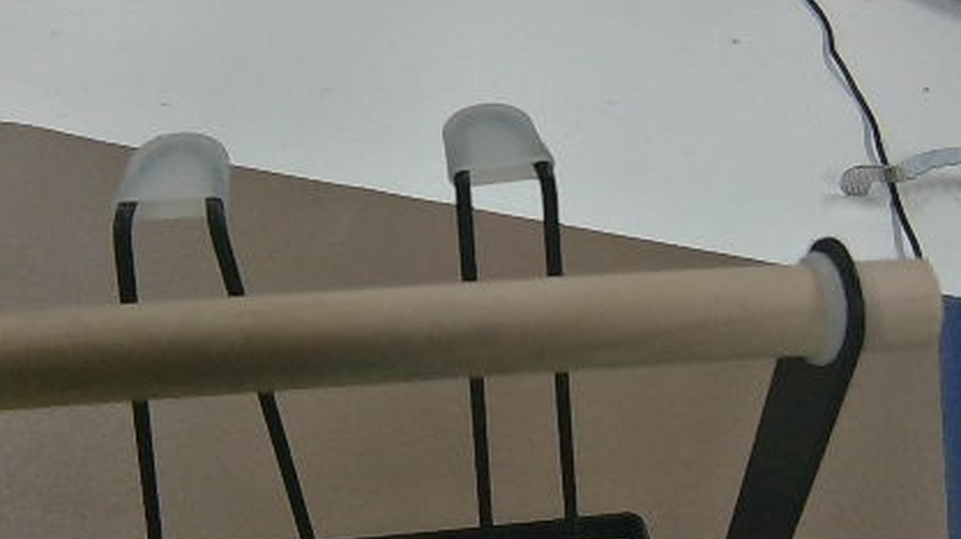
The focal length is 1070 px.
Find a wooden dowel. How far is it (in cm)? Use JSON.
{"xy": [346, 337], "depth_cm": 15.0}
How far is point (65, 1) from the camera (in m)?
0.72
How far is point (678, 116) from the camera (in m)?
0.65
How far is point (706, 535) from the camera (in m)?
0.33
